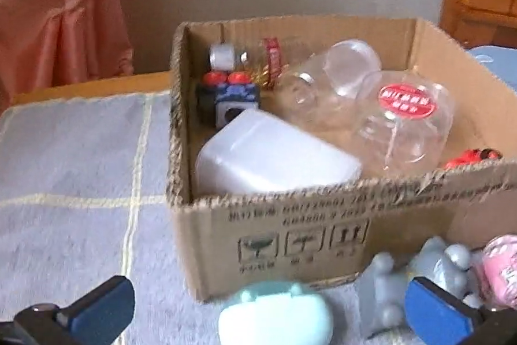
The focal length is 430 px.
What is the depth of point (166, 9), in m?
0.887
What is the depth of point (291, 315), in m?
0.213
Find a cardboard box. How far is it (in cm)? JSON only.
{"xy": [390, 219], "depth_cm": 22.2}
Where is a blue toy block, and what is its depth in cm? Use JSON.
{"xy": [226, 100], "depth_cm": 32.4}
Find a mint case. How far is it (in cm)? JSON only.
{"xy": [275, 331], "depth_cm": 20.7}
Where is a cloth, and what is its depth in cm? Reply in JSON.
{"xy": [55, 207], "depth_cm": 28.4}
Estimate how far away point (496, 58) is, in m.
0.754
